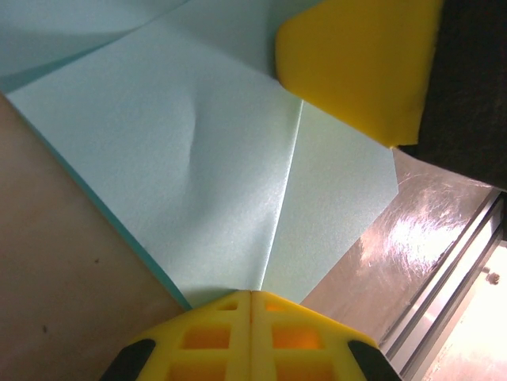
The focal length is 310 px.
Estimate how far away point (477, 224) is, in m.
0.208
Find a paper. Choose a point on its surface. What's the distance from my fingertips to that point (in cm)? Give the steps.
Where the fingertips would meet: at (251, 307), depth ≈ 9.4 cm
Paper: at (173, 123), depth ≈ 7.1 cm
Ahead = object depth − fingertip depth = 7.1 − 9.4 = -2.3 cm
Right of the fingertips ≈ -1.8 cm
Down from the fingertips ≈ -5.0 cm
Straight-line distance = √(ahead² + right² + down²) = √((-2.3)² + (-1.8)² + (-5.0)²) = 5.8 cm
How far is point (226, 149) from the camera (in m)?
0.080
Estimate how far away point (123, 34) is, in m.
0.061
